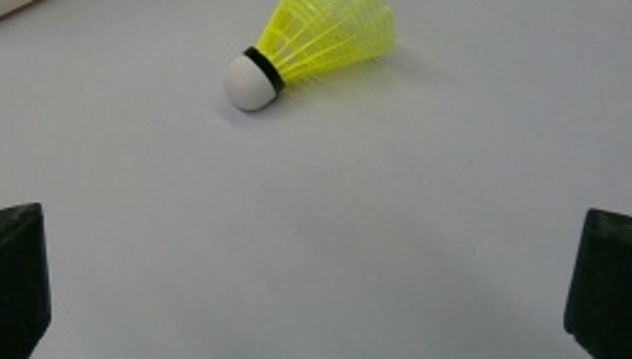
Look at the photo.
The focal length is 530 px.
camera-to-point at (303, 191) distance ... 22.7 cm
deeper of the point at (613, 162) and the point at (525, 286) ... The point at (613, 162)
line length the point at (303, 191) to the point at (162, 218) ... 6.1 cm
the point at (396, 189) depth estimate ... 22.7 cm
